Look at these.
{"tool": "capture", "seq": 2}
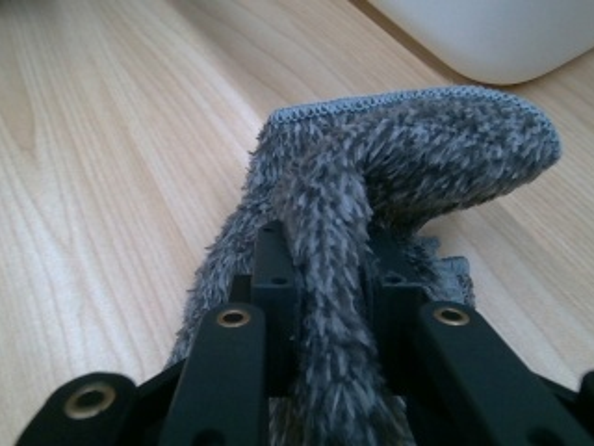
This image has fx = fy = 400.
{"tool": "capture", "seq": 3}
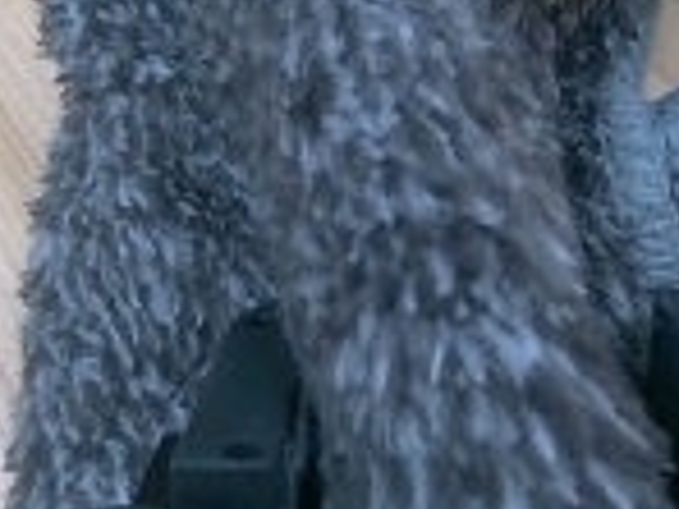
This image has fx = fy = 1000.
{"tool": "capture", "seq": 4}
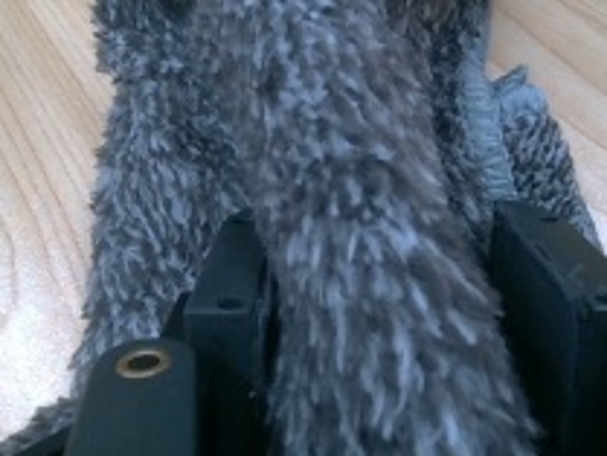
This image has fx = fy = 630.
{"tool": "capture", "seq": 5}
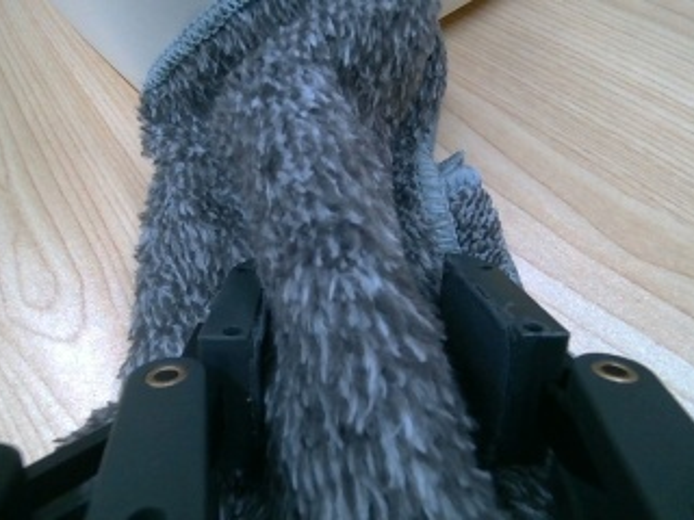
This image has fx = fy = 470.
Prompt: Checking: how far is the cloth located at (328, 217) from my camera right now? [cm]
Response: 7.5 cm.

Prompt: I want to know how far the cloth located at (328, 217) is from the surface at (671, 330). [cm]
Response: 9.0 cm.

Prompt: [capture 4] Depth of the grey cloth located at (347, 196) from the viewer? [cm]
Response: 7.2 cm.

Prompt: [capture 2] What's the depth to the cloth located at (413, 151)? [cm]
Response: 9.1 cm.

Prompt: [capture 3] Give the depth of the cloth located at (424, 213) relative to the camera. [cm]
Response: 7.5 cm.

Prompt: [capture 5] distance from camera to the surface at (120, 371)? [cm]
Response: 10.7 cm.

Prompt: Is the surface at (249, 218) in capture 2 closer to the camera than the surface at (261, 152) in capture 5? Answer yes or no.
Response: No.

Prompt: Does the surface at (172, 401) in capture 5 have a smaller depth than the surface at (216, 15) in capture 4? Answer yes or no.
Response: Yes.

